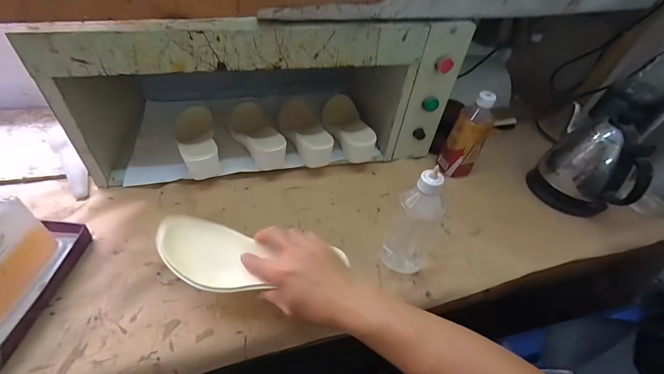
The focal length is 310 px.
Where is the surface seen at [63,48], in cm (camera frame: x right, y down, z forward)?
(-36.2, -18.6, 40.4)

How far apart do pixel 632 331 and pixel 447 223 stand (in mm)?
271

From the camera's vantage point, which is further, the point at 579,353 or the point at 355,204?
the point at 355,204

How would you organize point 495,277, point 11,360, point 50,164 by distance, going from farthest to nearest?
point 50,164 > point 495,277 > point 11,360

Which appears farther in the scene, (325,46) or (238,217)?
(238,217)

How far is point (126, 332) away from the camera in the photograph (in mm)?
408

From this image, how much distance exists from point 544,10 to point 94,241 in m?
0.85

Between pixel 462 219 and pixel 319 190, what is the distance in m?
0.27

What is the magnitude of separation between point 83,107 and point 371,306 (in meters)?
0.54

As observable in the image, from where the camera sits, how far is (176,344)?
406 mm

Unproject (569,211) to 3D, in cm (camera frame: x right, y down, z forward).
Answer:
(46.1, 4.7, 62.1)

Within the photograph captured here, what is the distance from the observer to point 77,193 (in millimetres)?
554

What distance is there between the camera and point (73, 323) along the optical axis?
0.41 meters

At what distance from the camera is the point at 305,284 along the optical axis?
34.2cm

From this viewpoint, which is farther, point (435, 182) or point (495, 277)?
point (495, 277)

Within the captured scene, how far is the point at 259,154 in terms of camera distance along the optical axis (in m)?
0.59

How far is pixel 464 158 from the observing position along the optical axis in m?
0.63

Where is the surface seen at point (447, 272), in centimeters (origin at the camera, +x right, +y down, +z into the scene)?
(19.0, 14.0, 52.0)

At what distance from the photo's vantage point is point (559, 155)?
62.0 cm

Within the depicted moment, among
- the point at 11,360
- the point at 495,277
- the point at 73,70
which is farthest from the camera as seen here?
the point at 495,277

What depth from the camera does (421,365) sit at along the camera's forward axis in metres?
0.29

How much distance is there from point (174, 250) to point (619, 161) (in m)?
0.74

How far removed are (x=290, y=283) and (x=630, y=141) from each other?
1.974 ft
